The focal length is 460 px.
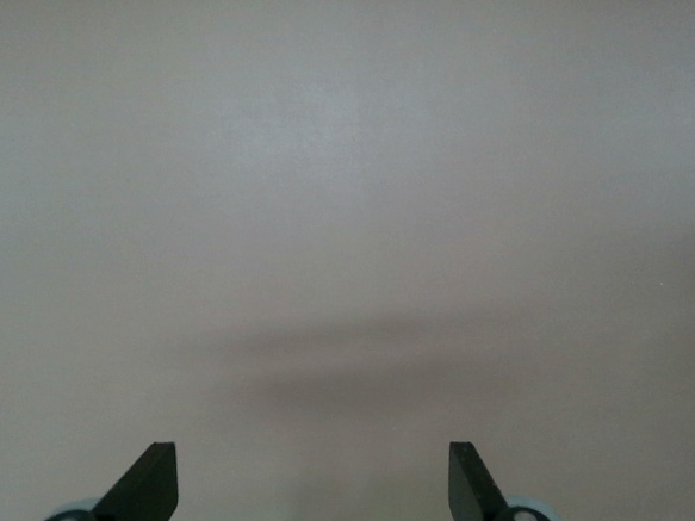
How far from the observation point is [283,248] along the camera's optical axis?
0.638 metres

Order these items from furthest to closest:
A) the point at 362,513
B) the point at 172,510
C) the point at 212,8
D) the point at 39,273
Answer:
the point at 362,513, the point at 39,273, the point at 212,8, the point at 172,510

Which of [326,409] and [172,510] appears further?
[326,409]

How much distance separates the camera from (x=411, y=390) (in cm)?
67.1

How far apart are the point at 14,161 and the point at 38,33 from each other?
0.546 ft

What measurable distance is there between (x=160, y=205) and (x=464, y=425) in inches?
21.14

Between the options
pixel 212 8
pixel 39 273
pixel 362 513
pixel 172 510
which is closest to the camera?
pixel 172 510

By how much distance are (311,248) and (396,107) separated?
21.9 cm

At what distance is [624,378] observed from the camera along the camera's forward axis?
0.676 meters

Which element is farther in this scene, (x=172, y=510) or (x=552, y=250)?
(x=552, y=250)

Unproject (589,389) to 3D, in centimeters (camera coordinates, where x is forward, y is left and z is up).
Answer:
(67.7, -35.8, -19.1)

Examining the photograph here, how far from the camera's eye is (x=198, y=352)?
656mm

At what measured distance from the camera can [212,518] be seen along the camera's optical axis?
27.18 inches

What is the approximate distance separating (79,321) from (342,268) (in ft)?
1.250

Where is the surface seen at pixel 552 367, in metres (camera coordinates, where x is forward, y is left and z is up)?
(0.671, -0.300, -0.157)

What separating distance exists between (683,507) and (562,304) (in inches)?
15.30

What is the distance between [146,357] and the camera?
65.5 cm

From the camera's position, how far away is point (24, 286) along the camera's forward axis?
63.6 centimetres

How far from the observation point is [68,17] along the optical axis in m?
0.590

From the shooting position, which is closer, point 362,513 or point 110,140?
point 110,140

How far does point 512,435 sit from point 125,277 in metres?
0.607

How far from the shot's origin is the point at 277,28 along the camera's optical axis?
1.962ft

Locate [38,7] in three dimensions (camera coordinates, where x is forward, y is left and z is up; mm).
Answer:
(588, 391, 320)
